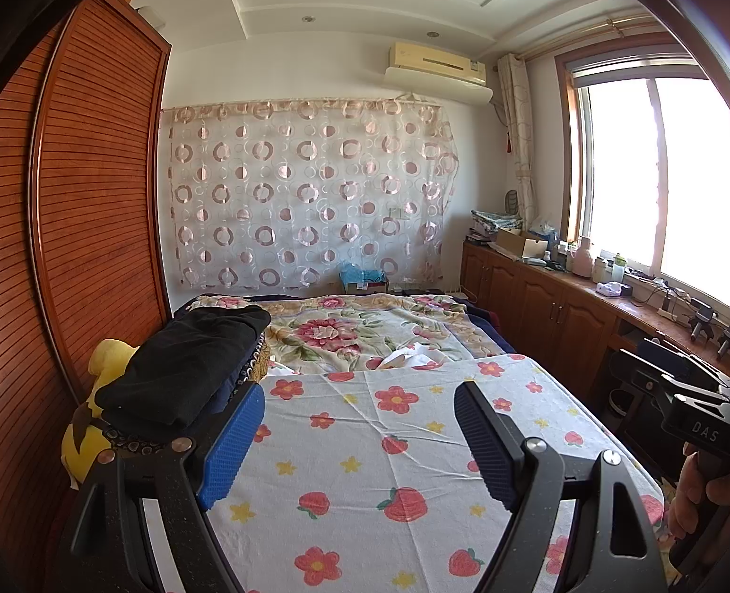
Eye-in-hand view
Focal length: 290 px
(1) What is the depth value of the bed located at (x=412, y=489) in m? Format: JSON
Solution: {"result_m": 0.26}
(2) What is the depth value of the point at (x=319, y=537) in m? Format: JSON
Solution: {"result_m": 0.20}
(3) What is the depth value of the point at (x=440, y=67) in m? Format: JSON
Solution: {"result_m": 1.59}
